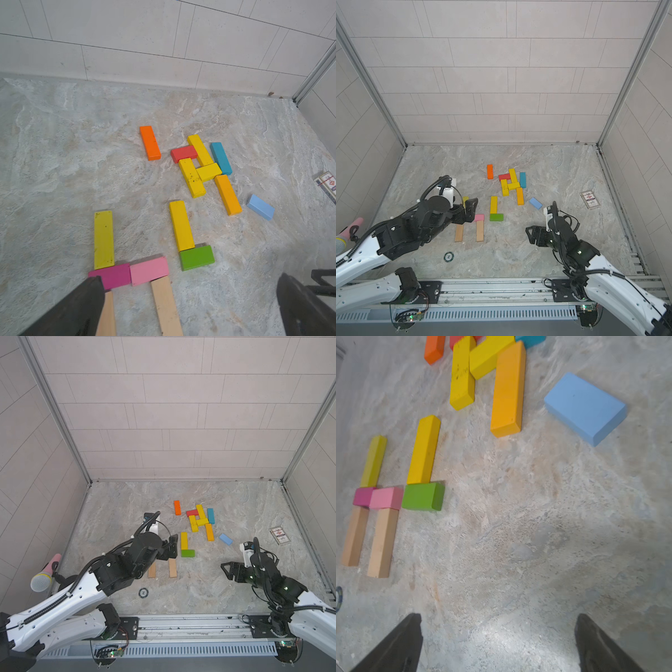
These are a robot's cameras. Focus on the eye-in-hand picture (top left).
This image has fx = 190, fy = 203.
- viewer distance to the spot at (187, 35) (centimeters): 49.1
- estimated depth of the yellow bar at (181, 226) (centimeters): 35.2
- the spot at (152, 252) or the teal bar at (220, 157) in front: spot at (152, 252)
- distant one of the red block at (182, 153), the magenta block at (110, 275): red block
- the light blue block at (259, 206) depth estimate (centimeters): 39.7
- estimated depth of the green block at (197, 258) (centimeters): 32.1
